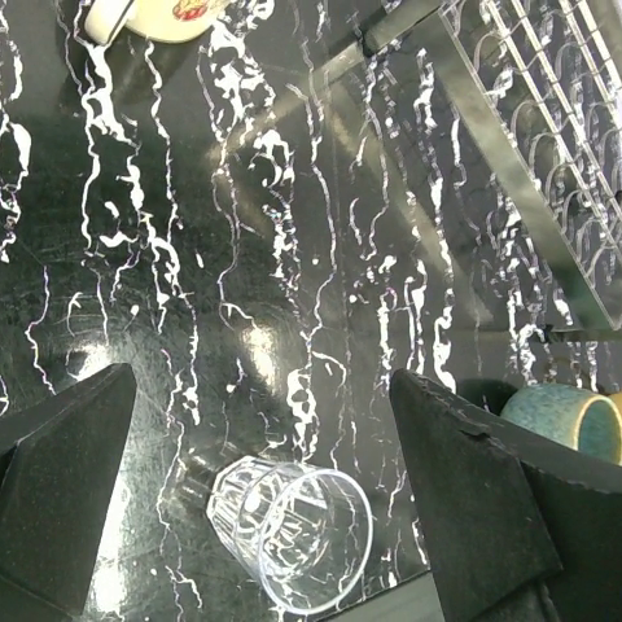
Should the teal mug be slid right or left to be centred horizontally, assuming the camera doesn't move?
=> left
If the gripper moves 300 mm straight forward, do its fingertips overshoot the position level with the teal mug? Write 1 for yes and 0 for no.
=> 1
